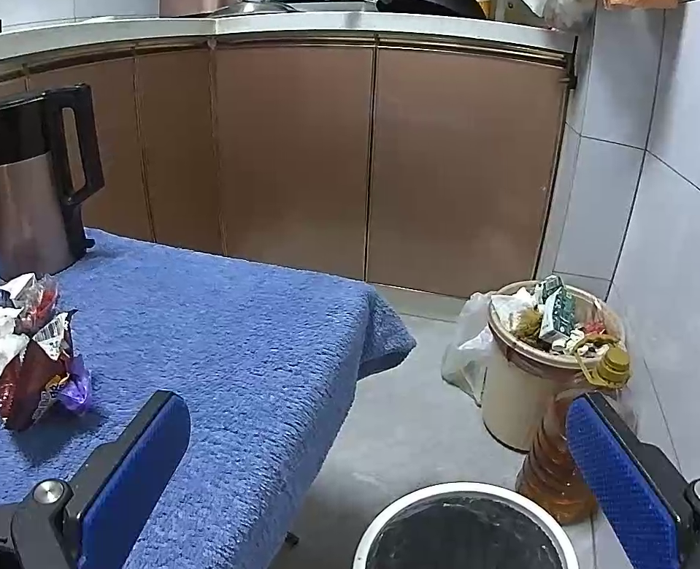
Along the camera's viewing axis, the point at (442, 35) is 87.9 centimetres out.
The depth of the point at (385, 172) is 108.7 centimetres.
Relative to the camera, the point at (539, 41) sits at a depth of 81.3 centimetres.
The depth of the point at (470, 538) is 50.6 centimetres.
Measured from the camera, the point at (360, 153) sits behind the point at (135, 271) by 55.1 centimetres.
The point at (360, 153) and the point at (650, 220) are 68.9 centimetres apart.
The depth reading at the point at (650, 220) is 68.1 centimetres.
